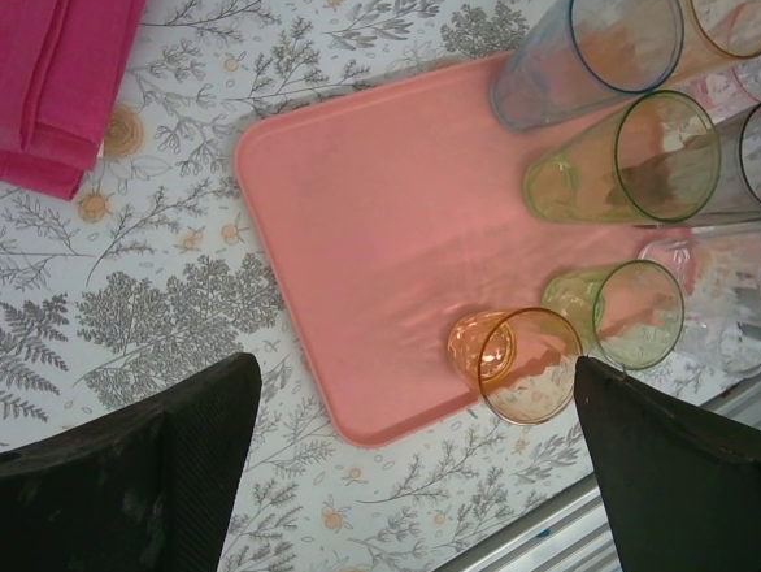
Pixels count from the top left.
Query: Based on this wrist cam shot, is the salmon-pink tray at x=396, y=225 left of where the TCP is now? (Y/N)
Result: Y
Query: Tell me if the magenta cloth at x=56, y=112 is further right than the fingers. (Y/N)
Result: N
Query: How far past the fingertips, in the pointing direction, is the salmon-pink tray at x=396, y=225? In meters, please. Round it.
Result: around 0.23 m
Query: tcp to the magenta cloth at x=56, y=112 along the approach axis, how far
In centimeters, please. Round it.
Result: around 21 cm
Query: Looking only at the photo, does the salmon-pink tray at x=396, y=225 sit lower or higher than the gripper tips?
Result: higher
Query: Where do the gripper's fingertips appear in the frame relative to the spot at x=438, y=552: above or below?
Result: above
